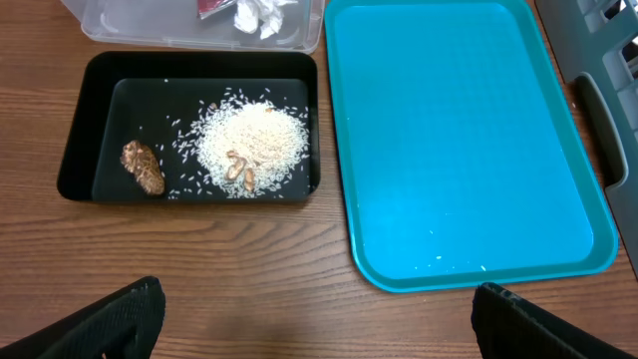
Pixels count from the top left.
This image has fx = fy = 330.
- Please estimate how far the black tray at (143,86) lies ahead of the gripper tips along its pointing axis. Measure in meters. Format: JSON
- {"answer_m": 0.350}
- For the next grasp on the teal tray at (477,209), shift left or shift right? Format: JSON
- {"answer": "right"}
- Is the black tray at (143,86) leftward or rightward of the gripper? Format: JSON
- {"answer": "left"}
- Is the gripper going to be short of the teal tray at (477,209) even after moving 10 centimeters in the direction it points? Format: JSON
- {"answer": true}
